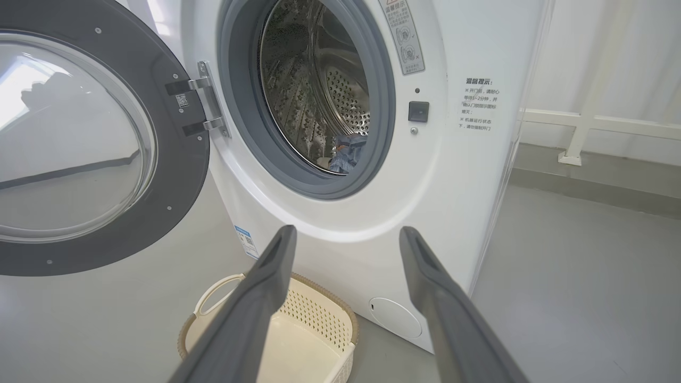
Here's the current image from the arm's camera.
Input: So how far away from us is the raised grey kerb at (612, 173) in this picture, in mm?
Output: 874
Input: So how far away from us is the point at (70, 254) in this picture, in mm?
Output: 441
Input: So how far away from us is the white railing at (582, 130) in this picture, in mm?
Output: 900
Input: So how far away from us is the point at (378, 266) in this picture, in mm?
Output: 447
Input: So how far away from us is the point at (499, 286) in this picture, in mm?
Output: 637
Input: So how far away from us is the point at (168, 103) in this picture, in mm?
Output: 445
